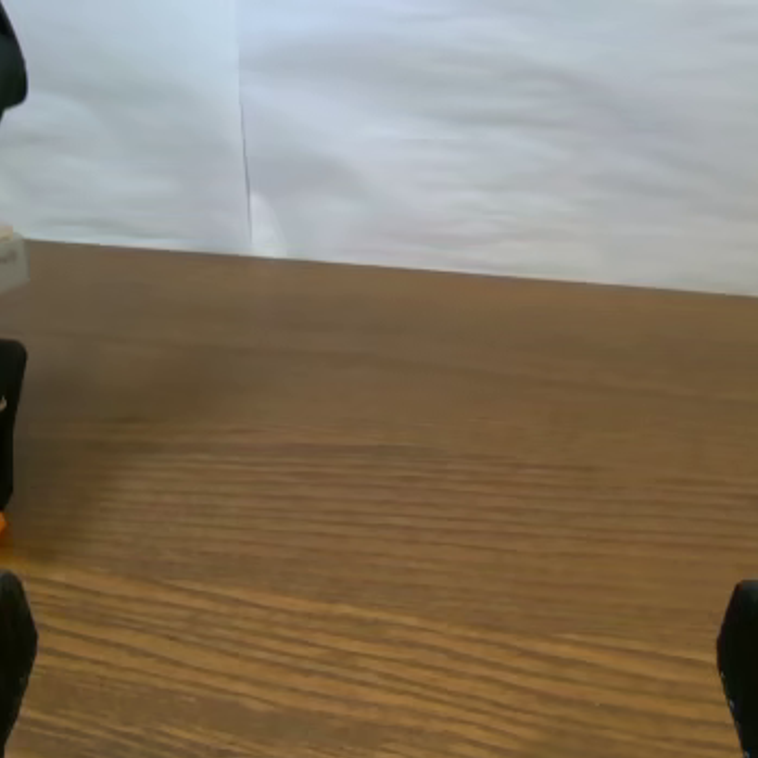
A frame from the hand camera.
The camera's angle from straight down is 59°.
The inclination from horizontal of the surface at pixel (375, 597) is 0°.
